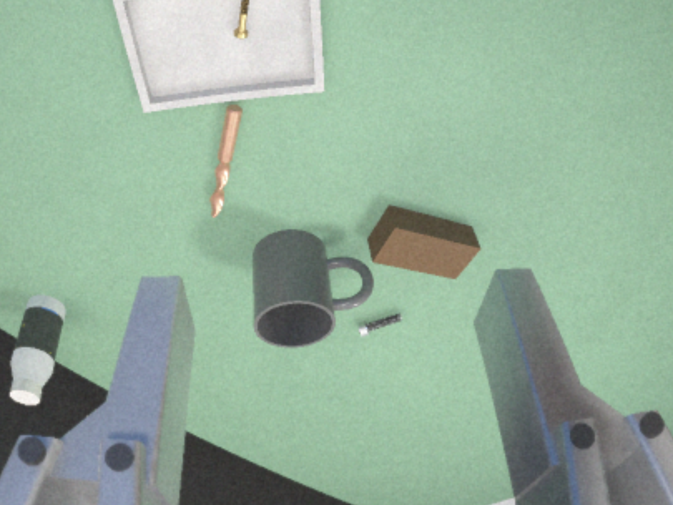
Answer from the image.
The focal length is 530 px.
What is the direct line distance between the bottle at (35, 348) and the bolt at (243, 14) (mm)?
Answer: 358 mm
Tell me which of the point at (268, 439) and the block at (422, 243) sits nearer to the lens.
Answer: the block at (422, 243)
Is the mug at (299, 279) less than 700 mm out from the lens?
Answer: yep
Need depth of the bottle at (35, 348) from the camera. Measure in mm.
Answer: 439 mm
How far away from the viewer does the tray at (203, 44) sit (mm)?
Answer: 315 mm
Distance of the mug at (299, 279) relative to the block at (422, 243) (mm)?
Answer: 110 mm
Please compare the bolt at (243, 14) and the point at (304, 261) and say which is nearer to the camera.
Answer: the bolt at (243, 14)
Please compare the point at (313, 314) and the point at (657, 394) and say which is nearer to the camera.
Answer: the point at (313, 314)
